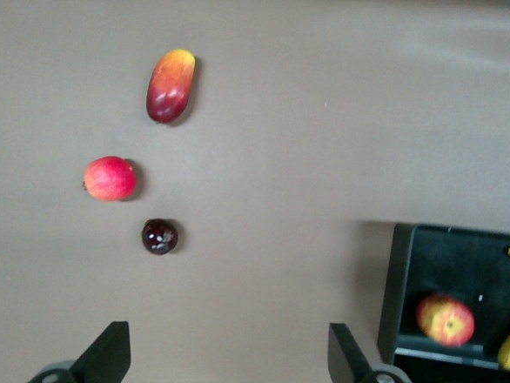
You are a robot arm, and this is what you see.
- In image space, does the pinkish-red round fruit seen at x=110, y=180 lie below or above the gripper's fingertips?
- Above
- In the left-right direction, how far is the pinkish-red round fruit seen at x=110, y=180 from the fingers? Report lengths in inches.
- 8.4 in to the left
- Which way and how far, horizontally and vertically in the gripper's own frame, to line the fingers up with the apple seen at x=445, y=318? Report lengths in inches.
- 11.6 in to the right, then 4.7 in down
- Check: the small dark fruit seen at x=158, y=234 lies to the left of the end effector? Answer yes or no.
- Yes
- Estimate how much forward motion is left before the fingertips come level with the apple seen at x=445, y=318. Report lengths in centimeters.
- About 31.6 cm
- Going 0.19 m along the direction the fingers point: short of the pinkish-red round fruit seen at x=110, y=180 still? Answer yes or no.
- Yes
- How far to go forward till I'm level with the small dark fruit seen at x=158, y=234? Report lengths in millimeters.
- About 383 mm
